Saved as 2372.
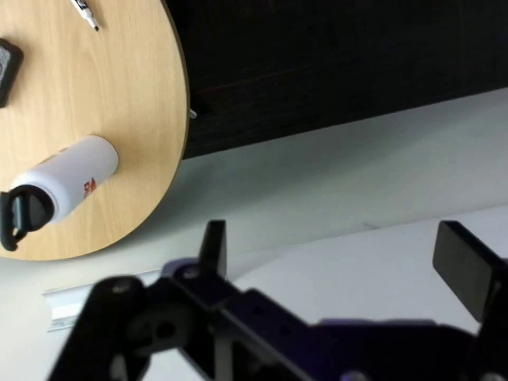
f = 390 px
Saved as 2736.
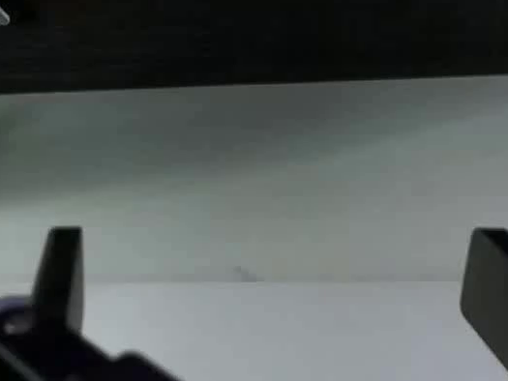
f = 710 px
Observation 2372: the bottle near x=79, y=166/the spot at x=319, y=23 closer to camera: the bottle near x=79, y=166
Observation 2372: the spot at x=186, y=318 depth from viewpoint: 113 millimeters
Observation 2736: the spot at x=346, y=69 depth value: 1503 millimeters
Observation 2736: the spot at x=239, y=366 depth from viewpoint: 610 millimeters
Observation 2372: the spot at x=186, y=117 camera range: 736 millimeters
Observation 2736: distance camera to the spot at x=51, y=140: 1127 millimeters
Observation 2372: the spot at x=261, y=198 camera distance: 973 millimeters
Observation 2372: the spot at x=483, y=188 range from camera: 774 millimeters
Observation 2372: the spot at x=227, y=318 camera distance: 89 millimeters
